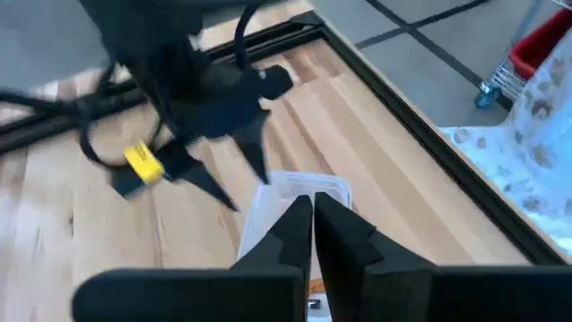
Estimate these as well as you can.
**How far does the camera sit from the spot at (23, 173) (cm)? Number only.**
50.9

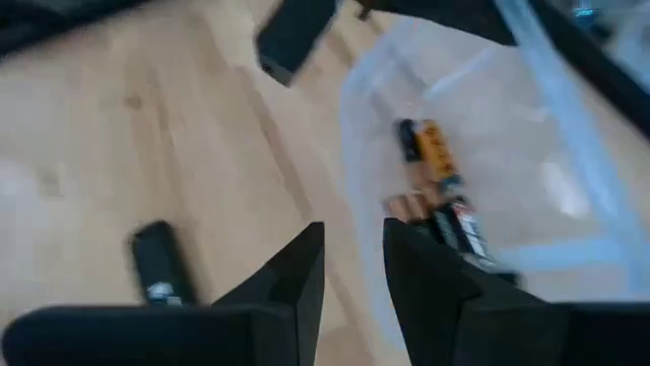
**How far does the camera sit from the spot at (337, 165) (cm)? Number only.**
32.0

